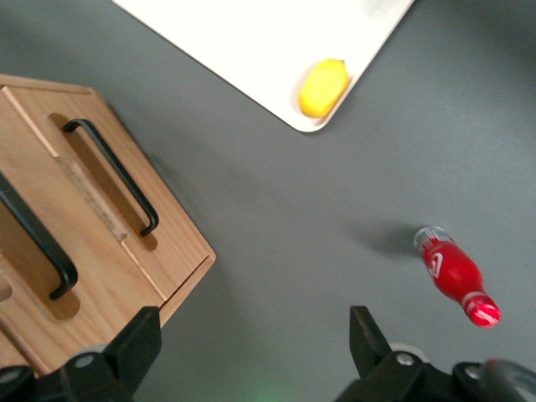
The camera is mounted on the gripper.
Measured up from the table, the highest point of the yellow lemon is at 0.048 m.
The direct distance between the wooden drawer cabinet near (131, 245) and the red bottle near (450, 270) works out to 0.385 m.
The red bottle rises 0.193 m from the table.
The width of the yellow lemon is 0.049 m.
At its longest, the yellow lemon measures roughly 0.081 m.
